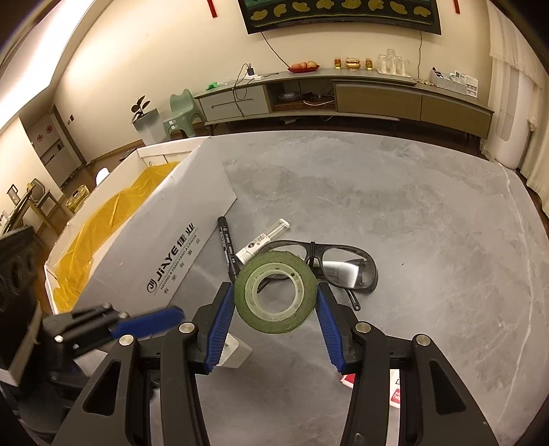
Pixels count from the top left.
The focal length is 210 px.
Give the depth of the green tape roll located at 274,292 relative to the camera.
232 millimetres
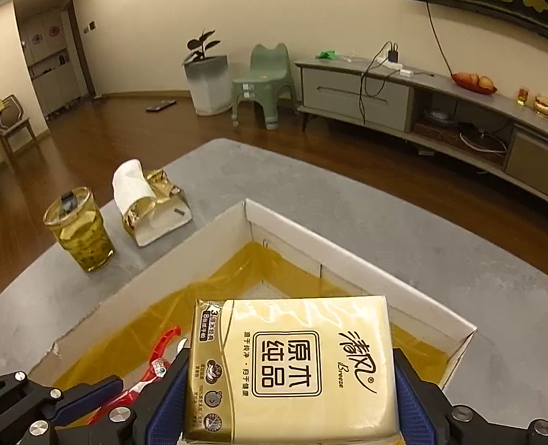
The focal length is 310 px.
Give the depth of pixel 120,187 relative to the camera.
428 millimetres
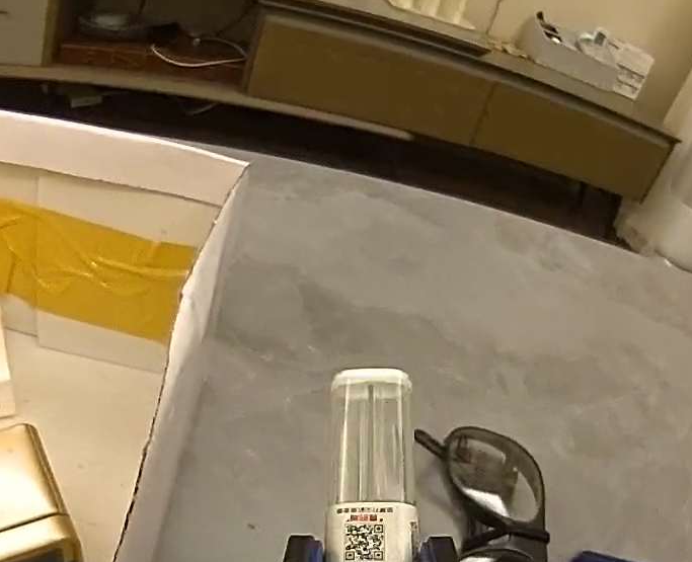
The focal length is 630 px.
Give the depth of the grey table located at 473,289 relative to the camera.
451 millimetres
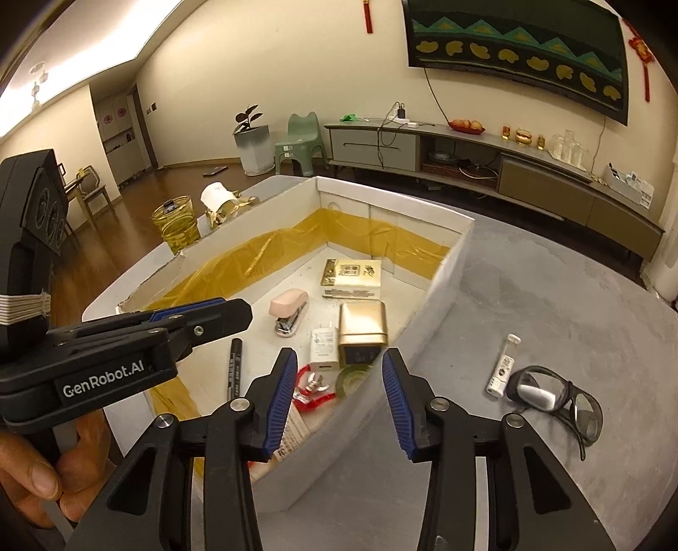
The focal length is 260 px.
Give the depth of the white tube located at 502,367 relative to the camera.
226 millimetres
